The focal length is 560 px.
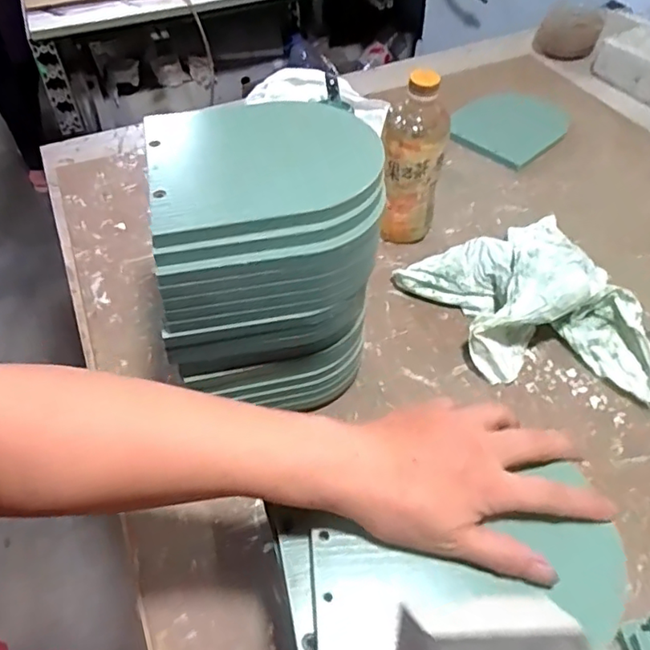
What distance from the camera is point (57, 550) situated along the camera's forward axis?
4.376 feet

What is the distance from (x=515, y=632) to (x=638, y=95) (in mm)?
957

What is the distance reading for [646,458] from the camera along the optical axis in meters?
0.52

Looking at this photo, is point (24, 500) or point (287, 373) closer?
point (24, 500)

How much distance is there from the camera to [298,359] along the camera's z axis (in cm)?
47.3

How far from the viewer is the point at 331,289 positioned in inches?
16.24

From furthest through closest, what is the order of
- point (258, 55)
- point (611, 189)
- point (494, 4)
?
point (258, 55), point (494, 4), point (611, 189)

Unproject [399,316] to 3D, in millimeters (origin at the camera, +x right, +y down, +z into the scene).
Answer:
(79, -10, 617)

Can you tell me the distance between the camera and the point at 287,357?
0.47 meters

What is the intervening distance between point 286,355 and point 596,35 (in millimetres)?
888

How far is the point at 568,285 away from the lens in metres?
0.55

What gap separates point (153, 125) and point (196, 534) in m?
0.33

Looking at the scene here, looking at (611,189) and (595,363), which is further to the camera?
(611,189)

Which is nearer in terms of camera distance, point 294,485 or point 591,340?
point 294,485

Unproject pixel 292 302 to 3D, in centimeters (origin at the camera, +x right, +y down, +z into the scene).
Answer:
(-2.4, -1.7, 40.9)

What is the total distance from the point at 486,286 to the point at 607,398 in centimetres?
15.5

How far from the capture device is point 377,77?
96.8 centimetres

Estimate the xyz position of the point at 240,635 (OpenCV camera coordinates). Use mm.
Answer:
(-63, 225, 420)

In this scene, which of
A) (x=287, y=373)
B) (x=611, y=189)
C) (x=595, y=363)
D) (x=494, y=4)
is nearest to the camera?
(x=287, y=373)

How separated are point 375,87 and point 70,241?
0.58 m

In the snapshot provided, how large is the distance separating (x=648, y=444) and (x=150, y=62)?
183.5 centimetres

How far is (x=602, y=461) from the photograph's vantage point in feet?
1.70

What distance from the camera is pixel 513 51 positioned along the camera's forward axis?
103.2 centimetres
